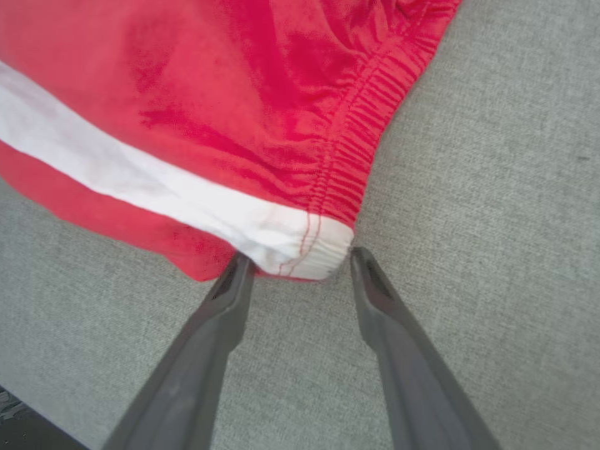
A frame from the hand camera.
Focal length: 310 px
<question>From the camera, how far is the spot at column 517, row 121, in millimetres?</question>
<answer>approximately 110mm</answer>
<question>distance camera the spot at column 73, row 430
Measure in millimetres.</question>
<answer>approximately 127mm</answer>
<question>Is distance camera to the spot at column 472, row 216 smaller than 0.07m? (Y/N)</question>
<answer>N</answer>
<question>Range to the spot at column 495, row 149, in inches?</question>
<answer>approximately 4.3in</answer>
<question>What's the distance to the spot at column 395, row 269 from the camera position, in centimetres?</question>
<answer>approximately 11.0cm</answer>
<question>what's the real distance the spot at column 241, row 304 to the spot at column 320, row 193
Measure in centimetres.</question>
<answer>approximately 4.1cm</answer>
